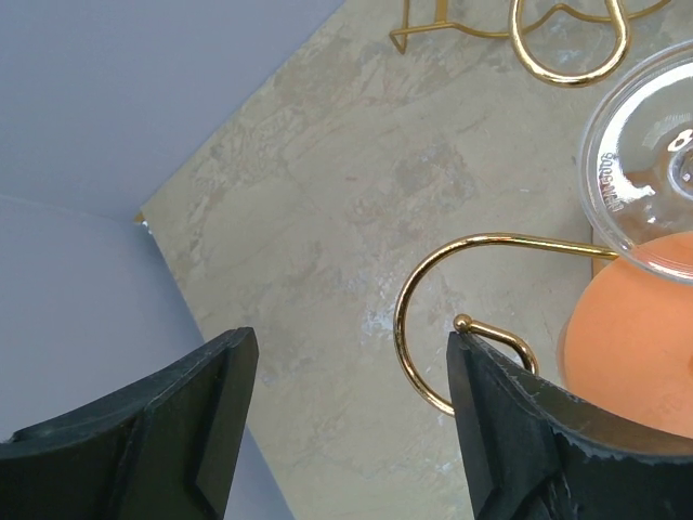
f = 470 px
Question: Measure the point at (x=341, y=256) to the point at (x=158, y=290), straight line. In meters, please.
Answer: 0.270 m

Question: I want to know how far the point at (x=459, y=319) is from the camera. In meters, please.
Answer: 0.365 m

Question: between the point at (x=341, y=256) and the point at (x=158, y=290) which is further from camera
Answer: the point at (x=158, y=290)

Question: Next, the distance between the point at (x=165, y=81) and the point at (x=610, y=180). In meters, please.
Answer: 0.533 m

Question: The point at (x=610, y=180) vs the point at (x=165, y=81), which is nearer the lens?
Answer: the point at (x=610, y=180)

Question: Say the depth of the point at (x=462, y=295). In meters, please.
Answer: 0.475 m

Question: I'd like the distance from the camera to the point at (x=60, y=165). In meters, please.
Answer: 0.567 m

